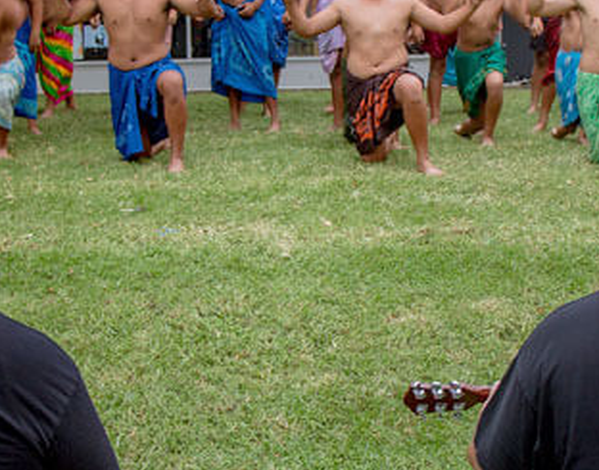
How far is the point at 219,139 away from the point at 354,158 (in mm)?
1599

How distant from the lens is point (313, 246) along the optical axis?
19.1 ft

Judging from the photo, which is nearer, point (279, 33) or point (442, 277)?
point (442, 277)

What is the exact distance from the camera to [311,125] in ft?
33.4

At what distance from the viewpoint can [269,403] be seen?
415cm

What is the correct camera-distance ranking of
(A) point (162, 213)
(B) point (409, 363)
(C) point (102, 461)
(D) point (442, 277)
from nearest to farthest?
1. (C) point (102, 461)
2. (B) point (409, 363)
3. (D) point (442, 277)
4. (A) point (162, 213)

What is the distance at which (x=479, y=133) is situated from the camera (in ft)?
31.4

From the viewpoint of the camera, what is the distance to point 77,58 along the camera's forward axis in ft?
53.1

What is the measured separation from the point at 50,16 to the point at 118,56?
3264 millimetres

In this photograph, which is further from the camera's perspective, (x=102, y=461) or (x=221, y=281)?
(x=221, y=281)

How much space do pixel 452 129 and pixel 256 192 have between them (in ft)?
11.2

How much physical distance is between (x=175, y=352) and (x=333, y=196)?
248cm

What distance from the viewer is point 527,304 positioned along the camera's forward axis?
4960 millimetres

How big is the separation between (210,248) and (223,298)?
733 millimetres

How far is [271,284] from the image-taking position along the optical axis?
207 inches

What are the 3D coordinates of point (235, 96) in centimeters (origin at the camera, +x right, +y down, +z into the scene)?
(-57, -122, 1001)

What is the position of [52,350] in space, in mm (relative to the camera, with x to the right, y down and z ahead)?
(-423, 198, 1930)

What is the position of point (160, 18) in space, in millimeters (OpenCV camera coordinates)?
(-999, -1557, 8145)

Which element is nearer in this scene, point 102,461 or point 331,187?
point 102,461

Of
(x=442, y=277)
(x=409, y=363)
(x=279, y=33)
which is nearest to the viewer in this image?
(x=409, y=363)

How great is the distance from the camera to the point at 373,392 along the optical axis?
4.22 meters

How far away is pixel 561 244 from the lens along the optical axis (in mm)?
5765

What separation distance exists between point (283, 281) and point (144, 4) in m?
3.55
